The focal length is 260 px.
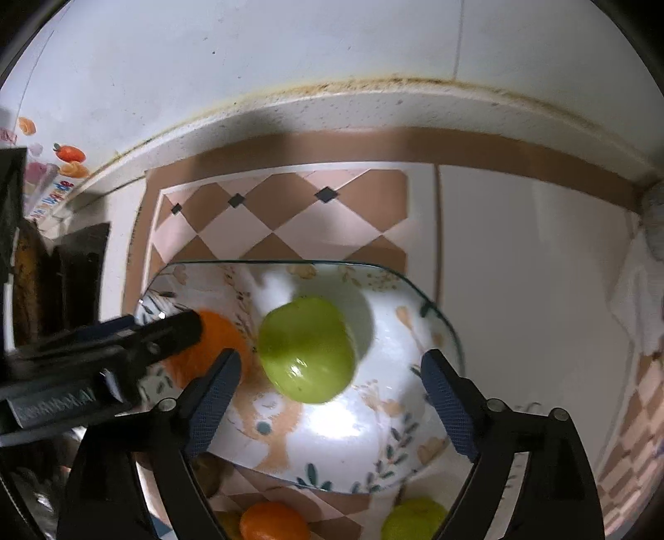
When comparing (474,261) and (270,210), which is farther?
(270,210)

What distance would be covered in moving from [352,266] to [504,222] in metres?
0.119

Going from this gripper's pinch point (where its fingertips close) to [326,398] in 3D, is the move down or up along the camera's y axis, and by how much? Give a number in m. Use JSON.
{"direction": "down", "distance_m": 0.025}

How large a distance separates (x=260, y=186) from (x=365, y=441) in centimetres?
21.6

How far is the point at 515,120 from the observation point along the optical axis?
129 millimetres

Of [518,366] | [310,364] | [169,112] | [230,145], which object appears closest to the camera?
[310,364]

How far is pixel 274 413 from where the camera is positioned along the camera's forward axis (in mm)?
173

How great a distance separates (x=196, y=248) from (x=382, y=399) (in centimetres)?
20.1

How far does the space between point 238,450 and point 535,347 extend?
23.9 centimetres

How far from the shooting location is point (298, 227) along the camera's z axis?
190 mm

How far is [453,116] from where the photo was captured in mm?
150

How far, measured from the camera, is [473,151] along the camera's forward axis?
16.1 cm

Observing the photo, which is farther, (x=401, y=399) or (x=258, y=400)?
(x=258, y=400)

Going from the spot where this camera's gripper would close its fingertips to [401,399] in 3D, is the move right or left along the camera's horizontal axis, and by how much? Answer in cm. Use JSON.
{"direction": "right", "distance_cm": 4.5}

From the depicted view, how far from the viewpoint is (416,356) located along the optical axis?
149 mm

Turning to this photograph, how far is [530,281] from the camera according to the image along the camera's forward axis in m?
0.143

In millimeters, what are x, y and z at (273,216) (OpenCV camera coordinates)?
(-45, -52, 197)

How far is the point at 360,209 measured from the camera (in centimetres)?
18.0

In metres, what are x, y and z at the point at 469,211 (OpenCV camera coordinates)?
(0.099, -0.051, 0.160)

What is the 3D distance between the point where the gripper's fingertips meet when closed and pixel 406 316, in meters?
0.050

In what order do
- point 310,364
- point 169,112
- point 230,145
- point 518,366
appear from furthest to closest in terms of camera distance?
point 230,145 → point 169,112 → point 518,366 → point 310,364

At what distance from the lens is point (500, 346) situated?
0.145 metres

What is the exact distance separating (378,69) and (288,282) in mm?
163

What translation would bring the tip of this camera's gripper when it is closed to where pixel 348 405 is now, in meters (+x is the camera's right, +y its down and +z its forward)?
(0.011, 0.047, 0.031)

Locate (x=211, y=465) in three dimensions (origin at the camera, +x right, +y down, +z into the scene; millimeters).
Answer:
(-119, 182, 186)

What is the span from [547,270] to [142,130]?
393 millimetres

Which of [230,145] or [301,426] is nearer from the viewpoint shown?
[301,426]
